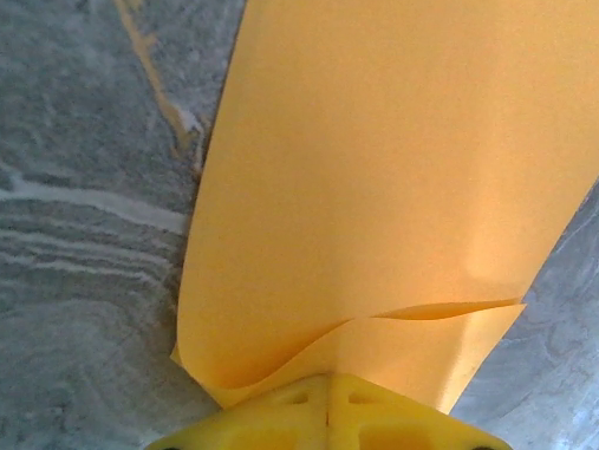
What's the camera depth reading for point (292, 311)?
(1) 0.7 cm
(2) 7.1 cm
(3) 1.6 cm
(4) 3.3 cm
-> (2) 7.1 cm
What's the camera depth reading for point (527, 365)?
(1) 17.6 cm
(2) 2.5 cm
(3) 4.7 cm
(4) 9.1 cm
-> (1) 17.6 cm
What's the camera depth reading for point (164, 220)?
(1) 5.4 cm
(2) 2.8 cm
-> (1) 5.4 cm
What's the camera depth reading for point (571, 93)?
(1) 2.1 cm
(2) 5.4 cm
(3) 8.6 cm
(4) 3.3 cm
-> (3) 8.6 cm
